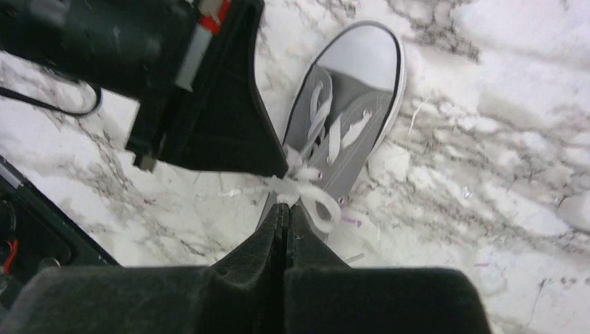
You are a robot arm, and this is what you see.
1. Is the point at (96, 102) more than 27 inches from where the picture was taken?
Nope
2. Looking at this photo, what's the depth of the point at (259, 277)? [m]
That's 0.061 meters.
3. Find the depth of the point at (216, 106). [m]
About 0.167 meters.
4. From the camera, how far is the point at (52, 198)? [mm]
Around 361 millimeters.
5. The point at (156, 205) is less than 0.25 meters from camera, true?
Nope
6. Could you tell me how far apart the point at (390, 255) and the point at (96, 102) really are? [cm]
Around 35.3 centimeters.
